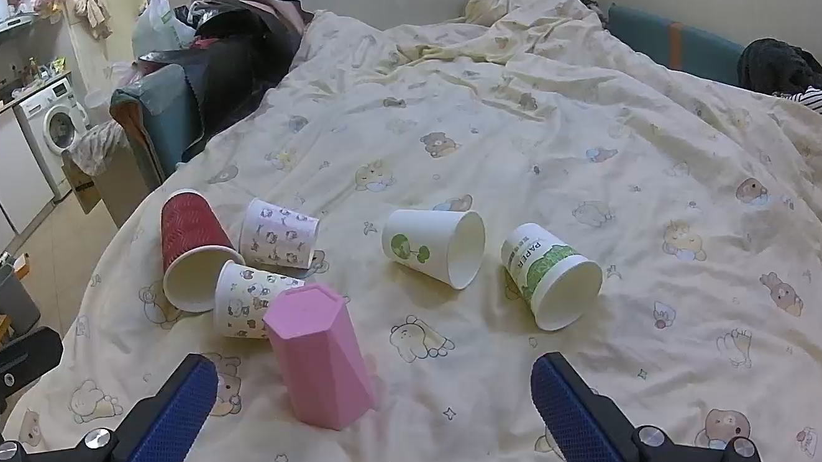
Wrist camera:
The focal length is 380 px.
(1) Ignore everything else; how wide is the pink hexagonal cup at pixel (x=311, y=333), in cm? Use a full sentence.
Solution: The pink hexagonal cup at pixel (x=311, y=333) measures 5.3 centimetres across.
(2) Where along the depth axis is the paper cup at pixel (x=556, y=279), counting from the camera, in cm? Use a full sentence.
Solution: The camera sees the paper cup at pixel (x=556, y=279) at a depth of 27.1 centimetres.
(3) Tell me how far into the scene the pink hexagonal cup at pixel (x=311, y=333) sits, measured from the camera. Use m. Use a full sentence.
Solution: From where the picture was taken, the pink hexagonal cup at pixel (x=311, y=333) is about 0.220 metres away.
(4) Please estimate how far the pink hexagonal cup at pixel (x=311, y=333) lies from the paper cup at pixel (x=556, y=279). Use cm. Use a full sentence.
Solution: In the real scene, the pink hexagonal cup at pixel (x=311, y=333) and the paper cup at pixel (x=556, y=279) are separated by 18.7 centimetres, point to point.
